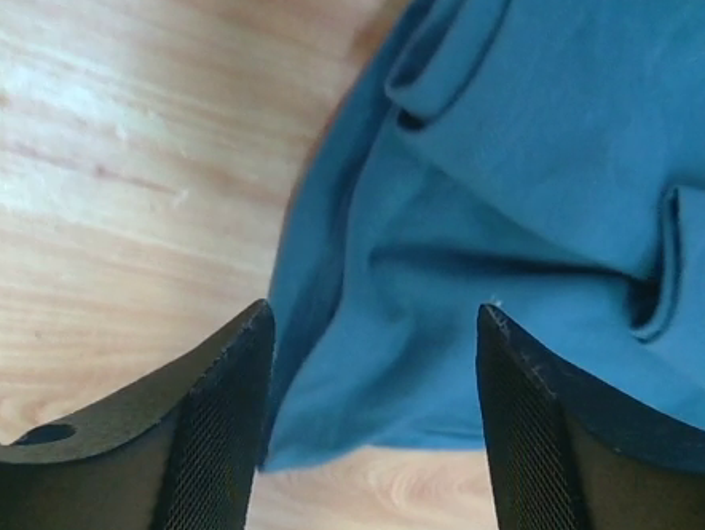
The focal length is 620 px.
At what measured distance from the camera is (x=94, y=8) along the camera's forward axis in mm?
150

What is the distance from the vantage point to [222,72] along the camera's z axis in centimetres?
16.3

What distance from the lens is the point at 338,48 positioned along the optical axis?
0.17m

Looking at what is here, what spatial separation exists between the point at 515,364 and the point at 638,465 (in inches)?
1.92

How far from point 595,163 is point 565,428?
0.392 feet

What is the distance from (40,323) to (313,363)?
0.08m

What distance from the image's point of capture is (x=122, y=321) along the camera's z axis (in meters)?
0.19

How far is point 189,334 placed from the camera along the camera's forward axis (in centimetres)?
19.5

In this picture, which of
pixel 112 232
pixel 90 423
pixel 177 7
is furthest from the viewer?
pixel 112 232

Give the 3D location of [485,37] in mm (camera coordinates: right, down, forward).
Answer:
(37, -62, 167)

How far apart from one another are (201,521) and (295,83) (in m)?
0.11

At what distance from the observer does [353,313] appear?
0.623 feet

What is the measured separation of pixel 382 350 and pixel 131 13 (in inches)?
4.71

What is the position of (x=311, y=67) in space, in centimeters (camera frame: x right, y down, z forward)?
(-1.1, -5.3, 16.7)

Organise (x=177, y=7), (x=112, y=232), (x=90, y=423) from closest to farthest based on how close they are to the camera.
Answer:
(x=90, y=423), (x=177, y=7), (x=112, y=232)

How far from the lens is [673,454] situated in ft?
0.22

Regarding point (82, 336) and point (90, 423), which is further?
point (82, 336)

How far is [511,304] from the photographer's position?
199 millimetres

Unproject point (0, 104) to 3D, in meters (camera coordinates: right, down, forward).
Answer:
(-0.087, -0.040, 0.155)

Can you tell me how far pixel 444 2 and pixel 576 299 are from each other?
0.10 meters

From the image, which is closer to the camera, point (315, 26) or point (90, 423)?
point (90, 423)

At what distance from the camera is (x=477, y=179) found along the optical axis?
175 millimetres

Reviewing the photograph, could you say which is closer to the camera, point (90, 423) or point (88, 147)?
point (90, 423)
